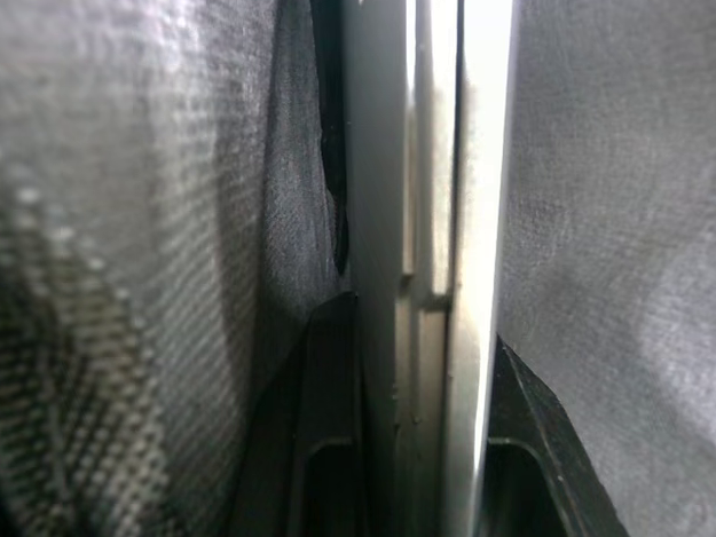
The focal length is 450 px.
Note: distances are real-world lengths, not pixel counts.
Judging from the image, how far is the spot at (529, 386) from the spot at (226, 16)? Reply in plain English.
Looks like 6.8 centimeters.

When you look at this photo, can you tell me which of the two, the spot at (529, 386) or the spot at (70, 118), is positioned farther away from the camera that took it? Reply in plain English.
The spot at (529, 386) sits farther back.

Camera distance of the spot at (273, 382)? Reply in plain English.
Approximately 6.7 centimeters.

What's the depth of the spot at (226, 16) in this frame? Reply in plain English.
6.0 centimeters, roughly.

